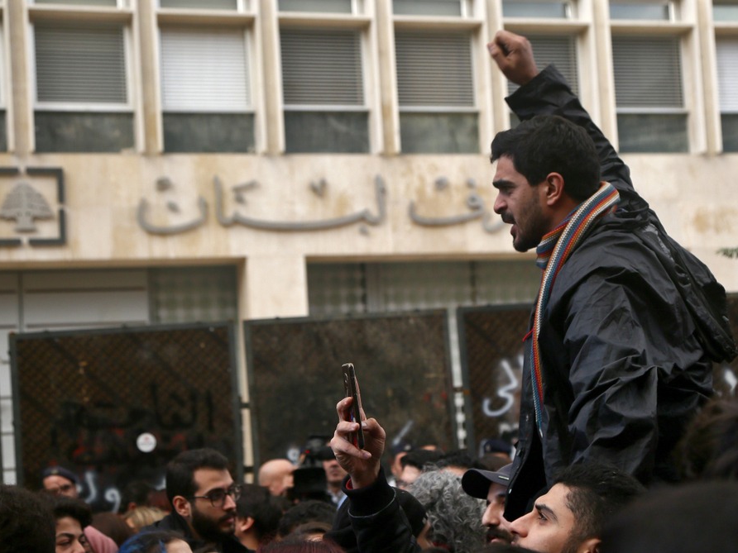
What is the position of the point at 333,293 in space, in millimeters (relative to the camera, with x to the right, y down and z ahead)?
(-521, 258, 19413)

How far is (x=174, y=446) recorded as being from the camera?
440 inches

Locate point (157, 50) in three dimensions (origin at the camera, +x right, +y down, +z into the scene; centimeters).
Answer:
(-297, -317, 1841)

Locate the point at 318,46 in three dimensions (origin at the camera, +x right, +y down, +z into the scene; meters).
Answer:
(-0.74, -3.38, 19.26)

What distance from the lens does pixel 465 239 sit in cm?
1903

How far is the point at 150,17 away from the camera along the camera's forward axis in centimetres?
1829

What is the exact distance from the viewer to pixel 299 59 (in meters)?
19.2

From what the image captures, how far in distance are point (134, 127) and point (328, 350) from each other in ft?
26.1

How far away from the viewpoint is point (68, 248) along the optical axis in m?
17.6

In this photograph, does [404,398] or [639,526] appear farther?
[404,398]

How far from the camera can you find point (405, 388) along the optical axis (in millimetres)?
11520

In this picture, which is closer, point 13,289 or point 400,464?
point 400,464

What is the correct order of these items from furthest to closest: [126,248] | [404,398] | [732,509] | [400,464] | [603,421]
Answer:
1. [126,248]
2. [404,398]
3. [400,464]
4. [603,421]
5. [732,509]

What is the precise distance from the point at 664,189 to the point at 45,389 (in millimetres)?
11689

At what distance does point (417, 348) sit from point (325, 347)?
83 cm

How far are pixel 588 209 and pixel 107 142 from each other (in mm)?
14974

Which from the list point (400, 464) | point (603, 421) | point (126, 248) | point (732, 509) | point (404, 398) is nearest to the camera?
point (732, 509)

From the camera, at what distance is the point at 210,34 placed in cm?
1895

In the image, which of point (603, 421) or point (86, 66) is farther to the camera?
point (86, 66)

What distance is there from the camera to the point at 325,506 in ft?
21.0

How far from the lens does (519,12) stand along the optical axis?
66.0ft

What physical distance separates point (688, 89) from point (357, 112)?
5.36 m

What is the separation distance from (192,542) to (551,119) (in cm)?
319
